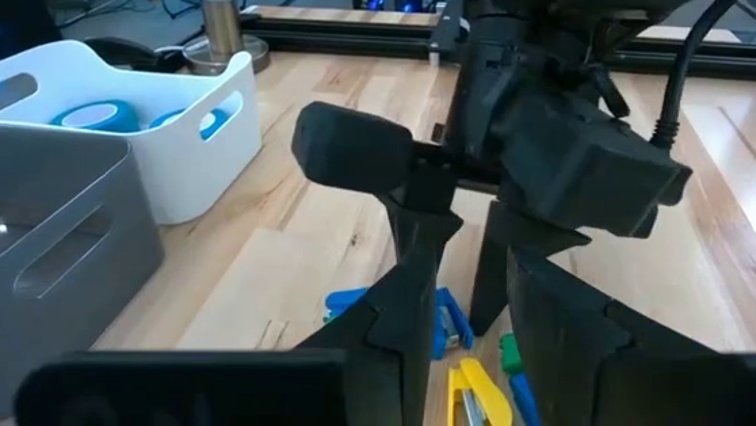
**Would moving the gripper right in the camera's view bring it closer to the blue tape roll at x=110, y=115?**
No

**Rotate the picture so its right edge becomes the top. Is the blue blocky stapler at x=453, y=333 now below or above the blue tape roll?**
Above

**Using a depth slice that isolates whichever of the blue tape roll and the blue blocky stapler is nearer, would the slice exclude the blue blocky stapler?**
No

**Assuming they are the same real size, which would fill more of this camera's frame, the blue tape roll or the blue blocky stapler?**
The blue blocky stapler

